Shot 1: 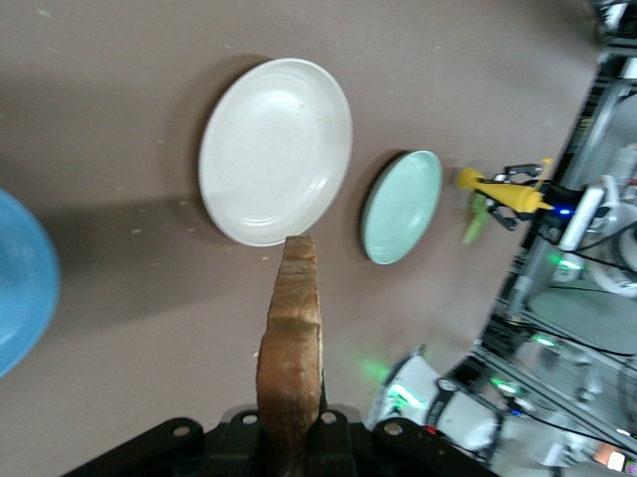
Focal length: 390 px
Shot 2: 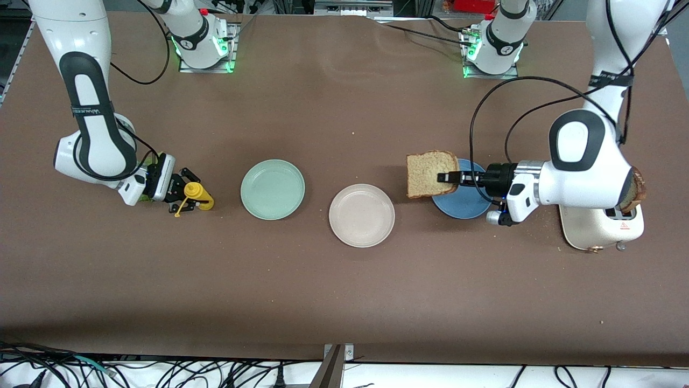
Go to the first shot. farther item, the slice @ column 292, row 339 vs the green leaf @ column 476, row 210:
the green leaf
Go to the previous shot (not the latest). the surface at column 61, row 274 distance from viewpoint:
31.2 centimetres
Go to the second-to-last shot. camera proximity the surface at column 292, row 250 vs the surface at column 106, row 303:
the surface at column 292, row 250
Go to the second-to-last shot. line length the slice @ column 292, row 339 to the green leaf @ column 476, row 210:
89.8 centimetres
